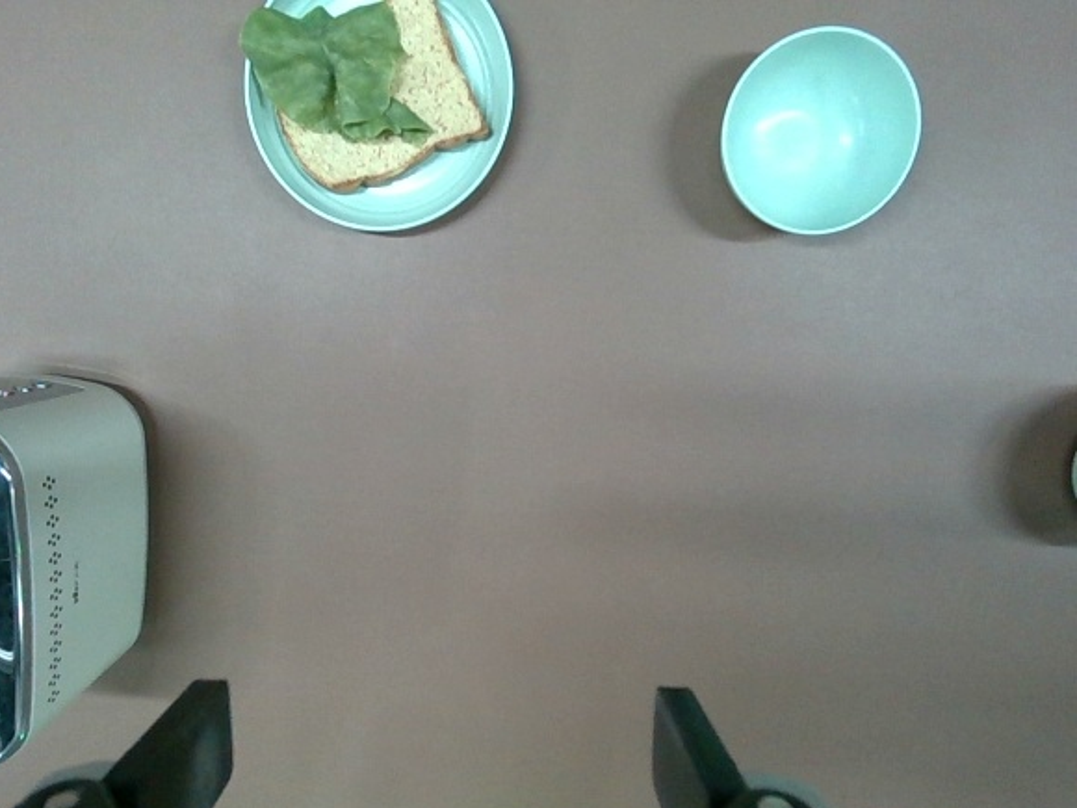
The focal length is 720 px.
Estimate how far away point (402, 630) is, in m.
0.64
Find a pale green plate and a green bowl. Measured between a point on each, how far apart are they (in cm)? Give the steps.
Pale green plate: pixel (442, 181), depth ≈ 55.4 cm
Green bowl: pixel (823, 112), depth ≈ 52.9 cm
Difference across the image ≈ 28.7 cm
Depth difference = 55.4 − 52.9 = 2.5 cm
Distance = √(difference across the image² + depth difference²) = √(28.7² + 2.5²) = 28.8 cm
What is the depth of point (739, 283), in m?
0.57
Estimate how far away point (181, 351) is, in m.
0.60
